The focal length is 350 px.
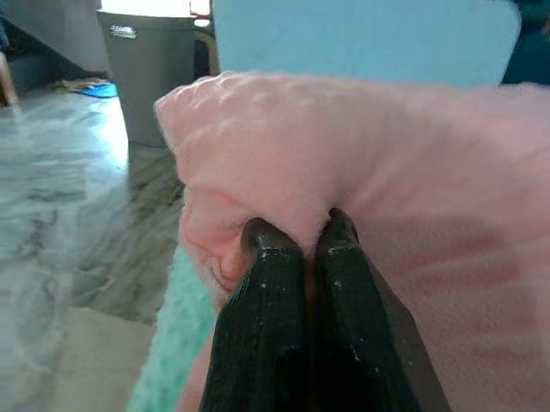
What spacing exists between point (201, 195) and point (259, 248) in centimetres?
4.5

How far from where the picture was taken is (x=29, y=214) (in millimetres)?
1099

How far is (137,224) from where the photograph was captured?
43.00 inches

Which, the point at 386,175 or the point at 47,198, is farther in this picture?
the point at 47,198

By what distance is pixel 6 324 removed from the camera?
758 millimetres

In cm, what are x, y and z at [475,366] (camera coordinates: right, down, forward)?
(4.8, 4.0, 8.5)

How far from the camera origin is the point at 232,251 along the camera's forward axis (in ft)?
0.348

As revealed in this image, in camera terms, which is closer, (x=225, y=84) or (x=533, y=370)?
(x=533, y=370)

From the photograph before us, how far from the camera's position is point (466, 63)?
441 millimetres

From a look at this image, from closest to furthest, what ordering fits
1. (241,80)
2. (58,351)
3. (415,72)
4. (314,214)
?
(314,214) → (241,80) → (415,72) → (58,351)

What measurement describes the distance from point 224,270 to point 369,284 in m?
0.055

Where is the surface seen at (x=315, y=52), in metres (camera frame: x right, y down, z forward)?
(0.044, -0.183, 0.422)

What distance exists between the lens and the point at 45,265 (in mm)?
904

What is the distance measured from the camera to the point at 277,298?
0.062 m

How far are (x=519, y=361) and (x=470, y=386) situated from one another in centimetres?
1.5

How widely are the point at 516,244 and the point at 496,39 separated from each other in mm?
433

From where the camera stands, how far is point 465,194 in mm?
128

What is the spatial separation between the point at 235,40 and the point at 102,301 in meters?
0.698

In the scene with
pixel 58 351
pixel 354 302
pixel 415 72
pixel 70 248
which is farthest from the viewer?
pixel 70 248

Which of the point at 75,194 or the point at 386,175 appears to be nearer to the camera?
the point at 386,175

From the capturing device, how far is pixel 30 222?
1056 millimetres

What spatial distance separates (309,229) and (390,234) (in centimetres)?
4.1

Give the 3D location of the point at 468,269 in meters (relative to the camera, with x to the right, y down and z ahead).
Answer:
(0.058, 0.020, 0.108)
